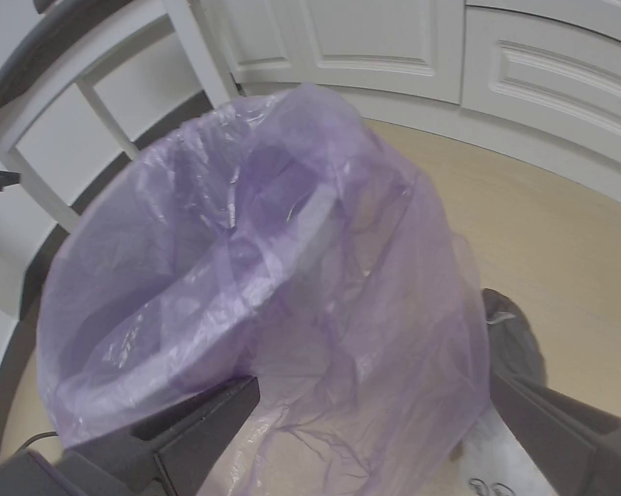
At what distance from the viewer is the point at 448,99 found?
38.2cm

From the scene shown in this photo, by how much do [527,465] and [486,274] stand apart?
0.229m

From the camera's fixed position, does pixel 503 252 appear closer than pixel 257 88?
Yes

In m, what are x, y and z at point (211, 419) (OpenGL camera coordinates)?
(-0.032, -0.051, -0.067)

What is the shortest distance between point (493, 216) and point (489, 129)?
191 millimetres

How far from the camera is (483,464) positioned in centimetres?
13.3

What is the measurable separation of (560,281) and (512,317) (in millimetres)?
175

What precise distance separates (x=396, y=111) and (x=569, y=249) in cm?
44.5

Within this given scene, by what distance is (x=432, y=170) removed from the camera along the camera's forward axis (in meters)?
0.414

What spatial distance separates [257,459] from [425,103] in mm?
644

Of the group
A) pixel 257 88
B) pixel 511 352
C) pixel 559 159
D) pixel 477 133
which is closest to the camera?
pixel 511 352

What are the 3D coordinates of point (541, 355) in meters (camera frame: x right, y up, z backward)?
(0.190, -0.094, -0.145)

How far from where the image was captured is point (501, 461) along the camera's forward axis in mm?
120

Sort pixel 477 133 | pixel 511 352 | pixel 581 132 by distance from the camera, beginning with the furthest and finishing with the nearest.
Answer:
pixel 477 133 > pixel 581 132 > pixel 511 352

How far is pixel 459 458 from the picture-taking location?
0.577ft

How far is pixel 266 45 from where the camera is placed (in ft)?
1.950

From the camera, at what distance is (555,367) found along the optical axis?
0.590 feet

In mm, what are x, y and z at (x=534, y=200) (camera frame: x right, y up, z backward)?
(360, 83, -306)

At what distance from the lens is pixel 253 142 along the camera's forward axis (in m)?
0.169

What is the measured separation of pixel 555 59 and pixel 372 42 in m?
0.331

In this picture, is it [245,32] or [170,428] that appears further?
[245,32]

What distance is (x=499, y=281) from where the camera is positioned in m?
0.263

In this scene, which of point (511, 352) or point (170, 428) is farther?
point (511, 352)
